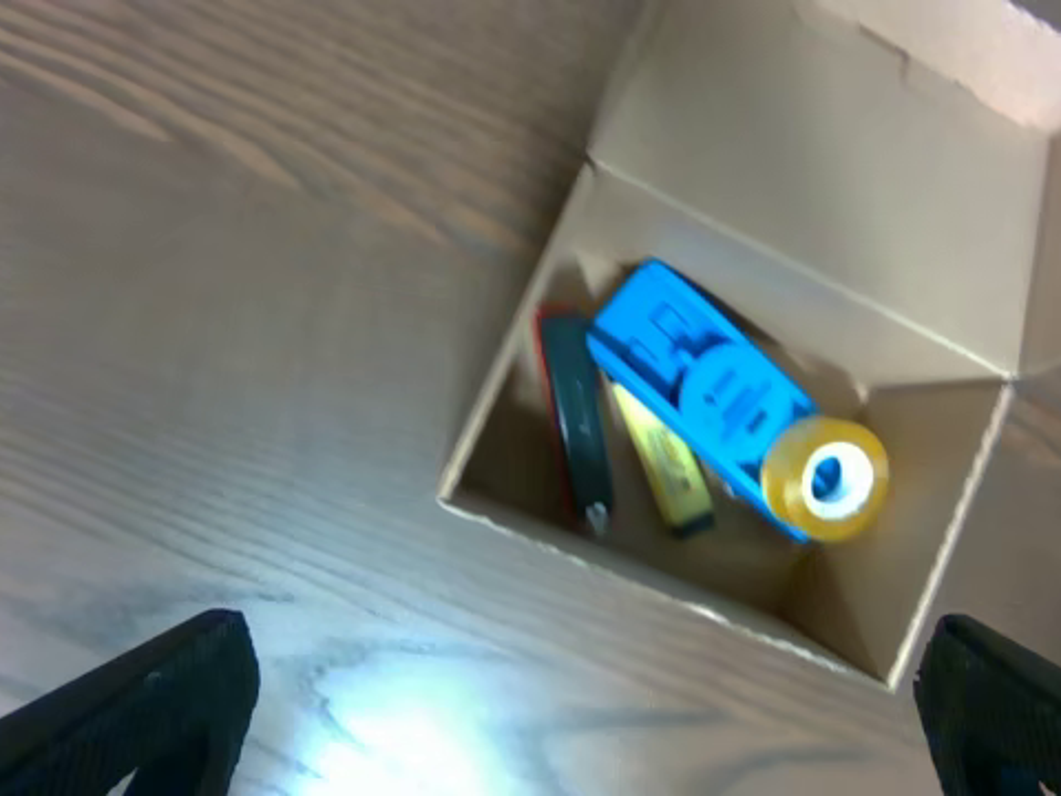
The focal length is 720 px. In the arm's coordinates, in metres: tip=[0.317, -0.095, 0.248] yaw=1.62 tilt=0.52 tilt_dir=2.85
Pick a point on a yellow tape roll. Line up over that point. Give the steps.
Yellow tape roll: pixel (825, 476)
Going straight down, the gripper lands at: (479, 488)
Offset right in the image ≈ 0.149 m
Offset up in the image ≈ 0.010 m
Image right, in the arm's axes = (cos(yaw), sin(yaw)) = (cos(1.62), sin(1.62)) = (-0.049, 0.999)
Image up, in the arm's axes = (-sin(yaw), cos(yaw)) = (-0.999, -0.049)
Move = offset right · image right + offset up · image up = 0.149 · (-0.049, 0.999) + 0.010 · (-0.999, -0.049) = (-0.017, 0.148) m
Goal = tip + move = (0.317, -0.095) + (-0.017, 0.148) = (0.300, 0.053) m
Length of the move = √((-0.017)² + 0.148²) = 0.149 m
Lined up already (within 0.02 m)? 0.149 ≥ 0.02, so no
